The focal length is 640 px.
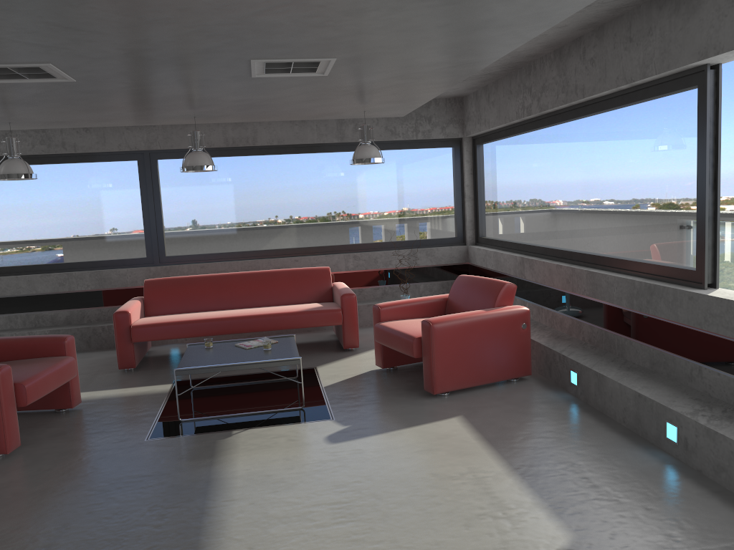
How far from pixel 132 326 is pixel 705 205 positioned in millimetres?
5391

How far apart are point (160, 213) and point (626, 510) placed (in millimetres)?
6702

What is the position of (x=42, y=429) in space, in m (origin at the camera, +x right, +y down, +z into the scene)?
(-2.61, 1.24, 5.11)

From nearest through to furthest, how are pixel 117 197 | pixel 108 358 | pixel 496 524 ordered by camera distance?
pixel 496 524 → pixel 108 358 → pixel 117 197

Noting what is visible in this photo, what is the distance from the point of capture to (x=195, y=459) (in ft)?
14.2

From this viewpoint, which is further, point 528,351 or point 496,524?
point 528,351

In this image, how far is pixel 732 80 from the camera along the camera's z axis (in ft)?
57.2

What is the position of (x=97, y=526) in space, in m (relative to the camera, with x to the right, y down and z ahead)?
(-1.48, 1.38, 3.48)

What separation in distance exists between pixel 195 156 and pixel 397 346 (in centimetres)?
291

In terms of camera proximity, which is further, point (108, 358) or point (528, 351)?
point (108, 358)

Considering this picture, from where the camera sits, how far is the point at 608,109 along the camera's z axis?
5373 millimetres

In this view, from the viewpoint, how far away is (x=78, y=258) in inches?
324

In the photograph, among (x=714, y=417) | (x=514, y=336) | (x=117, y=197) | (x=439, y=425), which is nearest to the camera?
(x=714, y=417)

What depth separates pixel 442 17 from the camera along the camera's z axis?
3383mm

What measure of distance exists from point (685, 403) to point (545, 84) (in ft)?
11.3

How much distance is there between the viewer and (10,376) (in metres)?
4.56

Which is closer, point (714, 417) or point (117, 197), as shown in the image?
point (714, 417)

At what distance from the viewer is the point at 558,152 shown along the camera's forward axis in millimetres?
6446

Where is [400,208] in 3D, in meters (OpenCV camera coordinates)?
(0.46, -0.92, 8.85)

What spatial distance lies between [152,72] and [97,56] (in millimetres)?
550

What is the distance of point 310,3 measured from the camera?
3.02 metres

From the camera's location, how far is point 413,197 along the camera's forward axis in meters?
8.86

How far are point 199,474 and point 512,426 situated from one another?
2.21m
